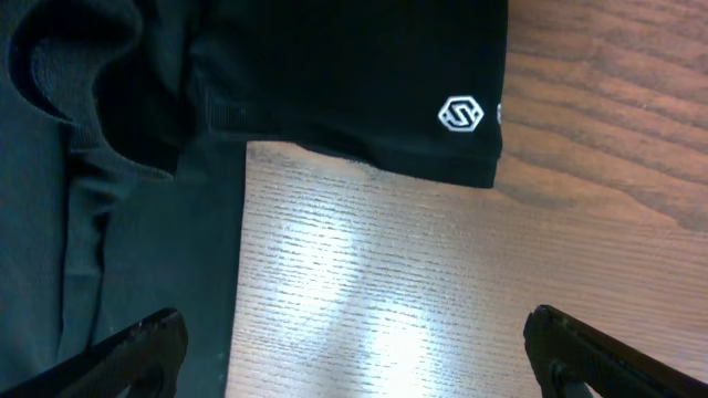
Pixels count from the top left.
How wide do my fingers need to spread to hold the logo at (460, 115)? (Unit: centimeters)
My estimate is 1.8 centimeters.
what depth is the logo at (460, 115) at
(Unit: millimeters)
About 163 millimeters from the camera.
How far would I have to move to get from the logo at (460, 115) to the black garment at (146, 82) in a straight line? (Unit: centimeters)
They're about 12.9 centimeters apart.
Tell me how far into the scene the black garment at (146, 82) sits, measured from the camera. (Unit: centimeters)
Depth: 13.3 centimeters.
